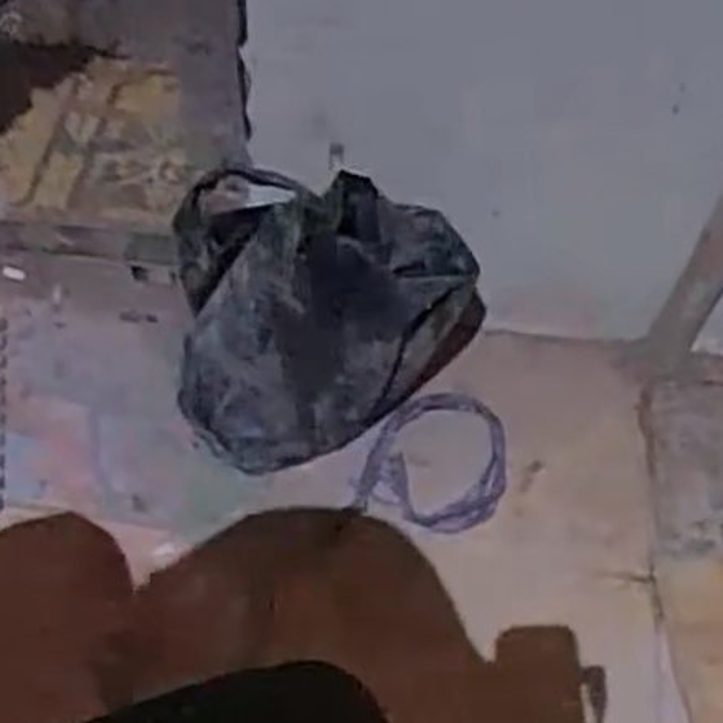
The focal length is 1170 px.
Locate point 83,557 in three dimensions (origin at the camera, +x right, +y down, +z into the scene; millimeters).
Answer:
(-290, 204, 1205)

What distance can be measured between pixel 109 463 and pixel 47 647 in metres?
0.22

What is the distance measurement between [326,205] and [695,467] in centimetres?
52.6

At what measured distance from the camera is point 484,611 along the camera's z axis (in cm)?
119.1

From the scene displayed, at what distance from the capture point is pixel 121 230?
140.7 cm

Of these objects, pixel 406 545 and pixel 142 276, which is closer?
pixel 406 545

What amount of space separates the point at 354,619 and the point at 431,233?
398 millimetres

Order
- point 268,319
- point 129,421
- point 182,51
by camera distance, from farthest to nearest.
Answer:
point 182,51 > point 129,421 > point 268,319

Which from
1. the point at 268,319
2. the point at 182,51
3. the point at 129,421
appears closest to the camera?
the point at 268,319

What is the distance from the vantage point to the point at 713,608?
1.20 m

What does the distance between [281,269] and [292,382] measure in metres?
0.15

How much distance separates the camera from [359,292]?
114.4 cm

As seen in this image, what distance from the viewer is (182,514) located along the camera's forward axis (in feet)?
4.10

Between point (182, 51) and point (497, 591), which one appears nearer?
point (497, 591)

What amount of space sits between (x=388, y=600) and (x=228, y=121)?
2.362 feet

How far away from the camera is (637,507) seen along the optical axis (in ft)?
4.21

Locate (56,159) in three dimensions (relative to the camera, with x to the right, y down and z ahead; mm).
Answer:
(-406, -267, 1573)

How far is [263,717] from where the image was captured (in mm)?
642

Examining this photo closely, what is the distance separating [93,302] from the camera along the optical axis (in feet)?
4.60

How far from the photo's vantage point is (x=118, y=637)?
3.804ft

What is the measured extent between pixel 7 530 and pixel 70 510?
0.07 metres

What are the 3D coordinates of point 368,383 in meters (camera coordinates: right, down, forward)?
(0.007, 0.024, 1.226)

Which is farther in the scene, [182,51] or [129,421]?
[182,51]
